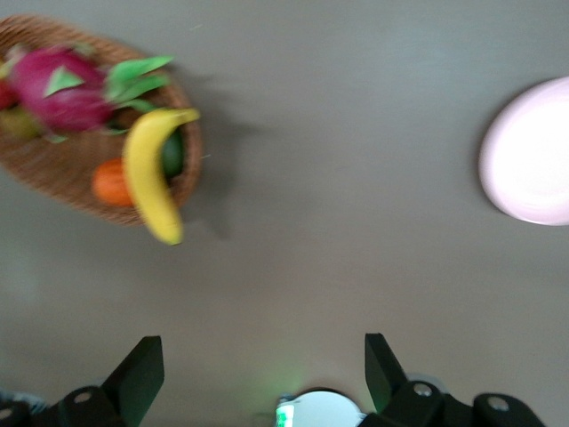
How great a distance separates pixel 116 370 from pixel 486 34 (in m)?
0.525

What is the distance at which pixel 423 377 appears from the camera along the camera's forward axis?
0.628 meters

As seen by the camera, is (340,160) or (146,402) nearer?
(146,402)

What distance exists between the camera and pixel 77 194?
52.6 centimetres

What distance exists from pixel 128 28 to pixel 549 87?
1.855ft

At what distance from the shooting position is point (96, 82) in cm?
42.1

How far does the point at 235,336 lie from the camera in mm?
652

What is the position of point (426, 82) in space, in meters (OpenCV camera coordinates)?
(0.187, -0.178, 0.459)

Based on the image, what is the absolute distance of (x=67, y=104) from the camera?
0.415 m

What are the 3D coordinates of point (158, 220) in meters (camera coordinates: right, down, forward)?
(-0.173, 0.007, 0.463)

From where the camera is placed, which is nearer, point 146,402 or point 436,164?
point 146,402

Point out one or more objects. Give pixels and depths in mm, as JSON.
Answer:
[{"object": "banana", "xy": [150, 174], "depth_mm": 436}, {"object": "pink plate", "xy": [530, 151], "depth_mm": 463}]

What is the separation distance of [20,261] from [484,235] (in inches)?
32.46

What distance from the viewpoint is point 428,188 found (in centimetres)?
50.8

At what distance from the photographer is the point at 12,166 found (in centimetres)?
51.4

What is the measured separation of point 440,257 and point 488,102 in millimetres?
236

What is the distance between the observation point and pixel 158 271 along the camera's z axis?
621 millimetres

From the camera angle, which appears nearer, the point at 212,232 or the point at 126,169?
the point at 126,169
